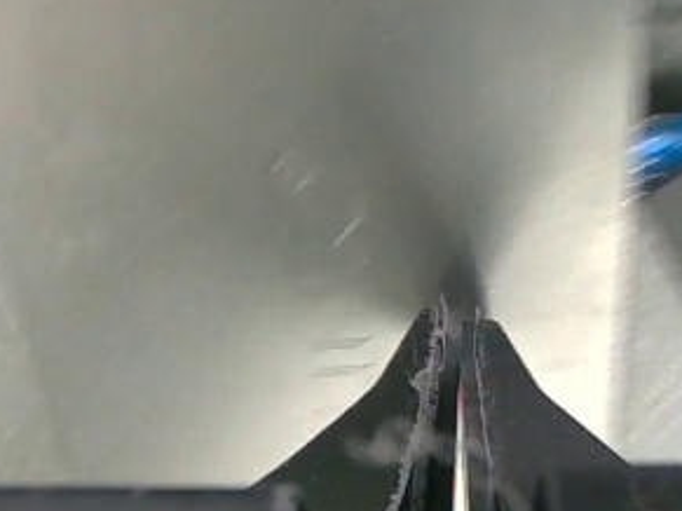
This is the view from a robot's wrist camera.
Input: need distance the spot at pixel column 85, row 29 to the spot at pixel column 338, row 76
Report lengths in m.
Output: 0.036 metres
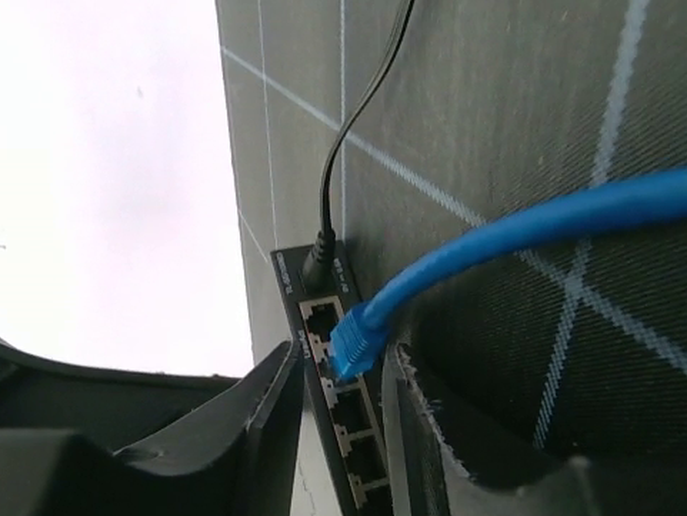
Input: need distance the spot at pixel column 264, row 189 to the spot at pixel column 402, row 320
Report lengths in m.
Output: 0.169 metres
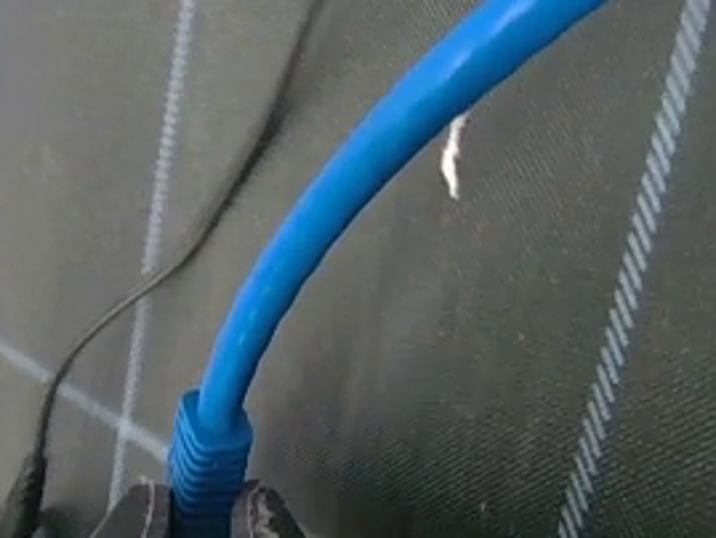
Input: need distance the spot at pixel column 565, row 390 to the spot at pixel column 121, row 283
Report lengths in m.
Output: 0.109 metres
